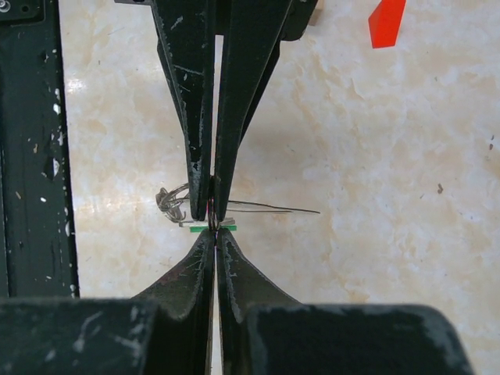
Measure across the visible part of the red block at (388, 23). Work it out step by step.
True span ≈ 3.2 cm
Endpoints: (369, 19), (399, 26)
Span in the image = √((399 − 369)² + (26 − 19)²) = 31 px
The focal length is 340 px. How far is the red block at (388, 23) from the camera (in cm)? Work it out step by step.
Depth = focal length × true span ÷ span in the image = 340 × 3.2 ÷ 31 = 35.1 cm
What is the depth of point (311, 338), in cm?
3.2
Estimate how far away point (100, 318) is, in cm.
3.3
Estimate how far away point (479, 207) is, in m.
0.35
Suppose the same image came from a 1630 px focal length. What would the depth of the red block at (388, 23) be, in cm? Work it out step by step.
Depth = focal length × true span ÷ span in the image = 1630 × 3.2 ÷ 31 = 168.3 cm
